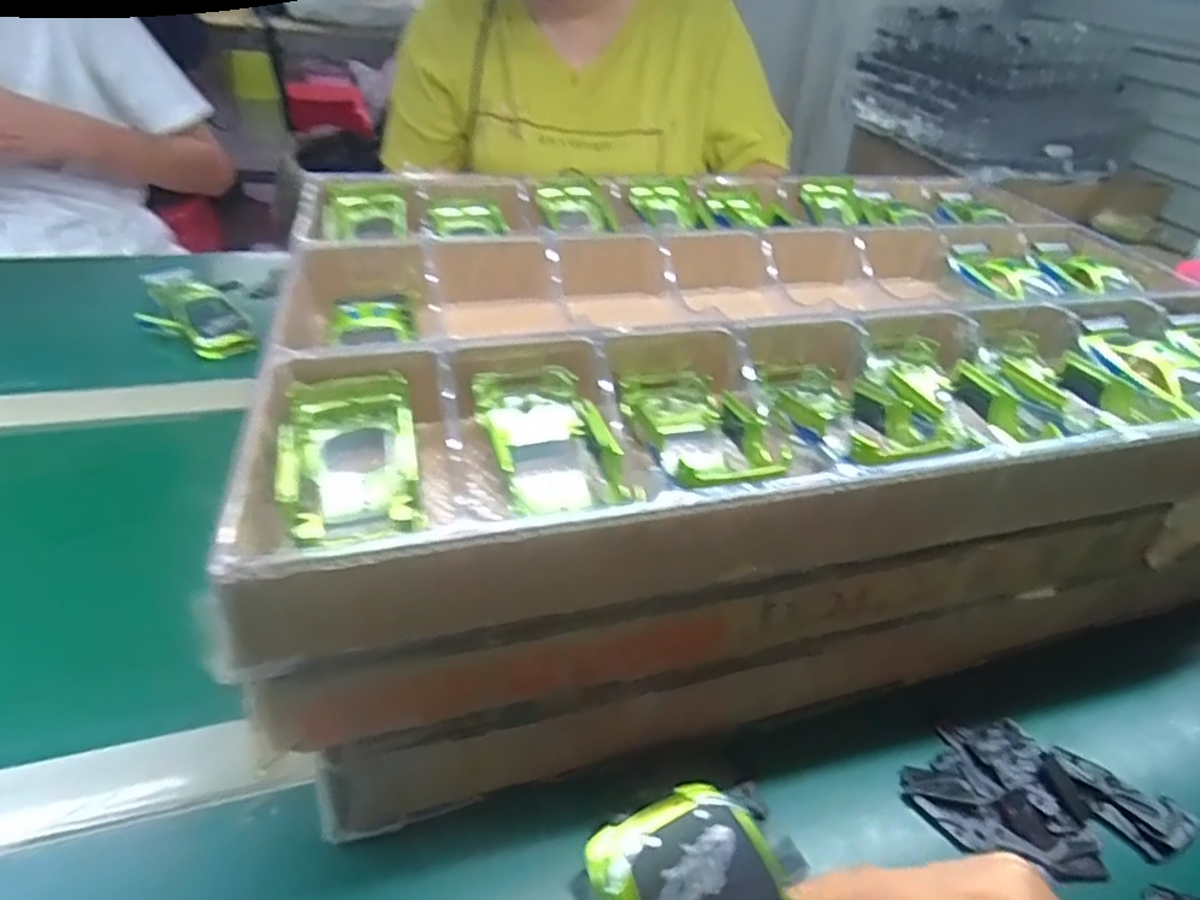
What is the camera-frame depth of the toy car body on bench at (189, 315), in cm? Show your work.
Edges: (143, 281), (257, 344)
True span parallel to the image plane ≈ 11.8 cm
Span in the image = sqrt((257 - 143)^2 + (344 - 281)^2) = 130 px
Focal length ≈ 720 px
Depth = focal length * true span / span in the image = 720 * 11.8 / 130 = 65.4 cm
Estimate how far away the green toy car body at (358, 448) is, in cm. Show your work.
Edges: (349, 376), (349, 543)
True span parallel to the image plane ≈ 7.8 cm
Span in the image = 543 - 376 = 167 px
Depth = focal length * true span / span in the image = 720 * 7.8 / 167 = 33.6 cm
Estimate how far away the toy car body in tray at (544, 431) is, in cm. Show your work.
Edges: (474, 375), (637, 496)
True span parallel to the image plane ≈ 10.3 cm
Span in the image = sqrt((637 - 474)^2 + (496 - 375)^2) = 203 px
Depth = focal length * true span / span in the image = 720 * 10.3 / 203 = 36.5 cm
